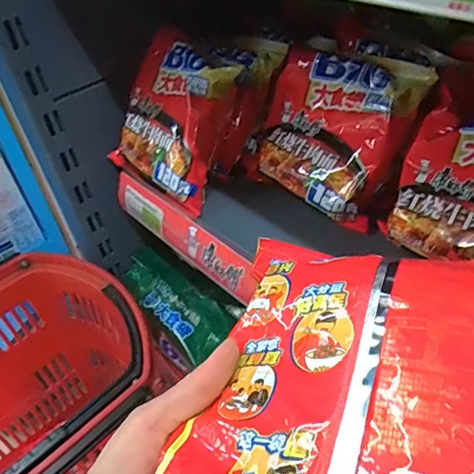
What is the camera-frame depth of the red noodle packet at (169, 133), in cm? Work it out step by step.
Edge pixels: (162, 30), (198, 215)
Real size parallel to the image plane ≈ 20.9 cm
Apparent size = sqrt((198 - 162)^2 + (215 - 30)^2) = 188 px
Focal length ≈ 460 px
Distance from the camera = focal length * real size / apparent size = 460 * 20.9 / 188 = 51.1 cm
